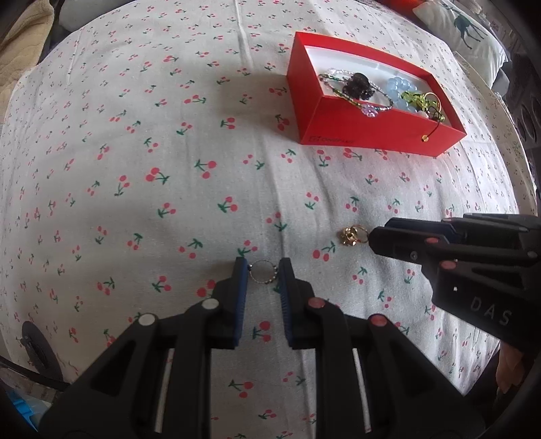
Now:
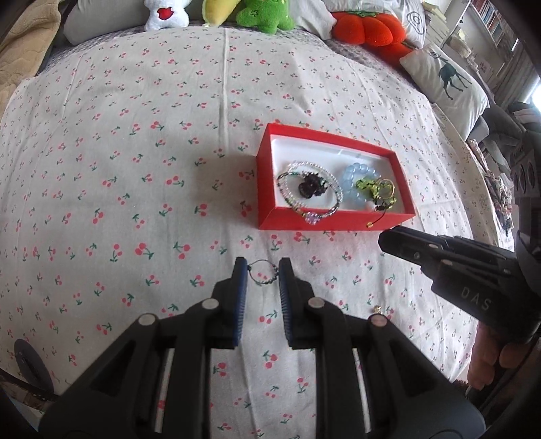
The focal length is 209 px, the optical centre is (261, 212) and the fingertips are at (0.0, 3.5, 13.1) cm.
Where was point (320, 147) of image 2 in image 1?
[357, 59]
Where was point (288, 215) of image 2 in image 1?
[339, 109]
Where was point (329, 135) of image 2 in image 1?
[363, 48]
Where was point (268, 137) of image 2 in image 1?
[300, 46]
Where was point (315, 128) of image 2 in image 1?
[350, 41]
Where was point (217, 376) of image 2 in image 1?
[259, 343]
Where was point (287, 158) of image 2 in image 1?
[324, 66]
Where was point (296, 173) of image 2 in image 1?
[336, 78]
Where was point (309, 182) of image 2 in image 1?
[354, 83]
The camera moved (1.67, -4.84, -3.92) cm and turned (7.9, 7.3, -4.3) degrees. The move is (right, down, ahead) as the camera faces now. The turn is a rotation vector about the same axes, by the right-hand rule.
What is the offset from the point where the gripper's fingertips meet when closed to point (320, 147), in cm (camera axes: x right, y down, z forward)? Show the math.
Same point in image 1: (357, 59)
Lens distortion: too large to triangulate
Estimated depth: about 21.5 cm
Right of the camera: about 6.5 cm
Down from the camera: about -7.2 cm
Offset = (right, down, depth) - fingertips = (6.5, -7.2, 21.5) - (0.0, 3.5, 13.1) = (6.5, -10.7, 8.4) cm
Would closing now pinch that exact spot? no
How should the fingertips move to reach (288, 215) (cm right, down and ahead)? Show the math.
Same point in image 1: (339, 109)
Lens distortion: too large to triangulate
Estimated depth: about 17.3 cm
Right of the camera = (x - centre x) * depth / focal length = (288 - 261) * 17.3 / 209 = 2.2 cm
Down from the camera = (y - centre y) * depth / focal length = (215 - 212) * 17.3 / 209 = 0.2 cm
Offset = (right, down, depth) - fingertips = (2.2, 0.2, 17.3) - (0.0, 3.5, 13.1) = (2.2, -3.3, 4.2) cm
Would closing now pinch that exact spot? no
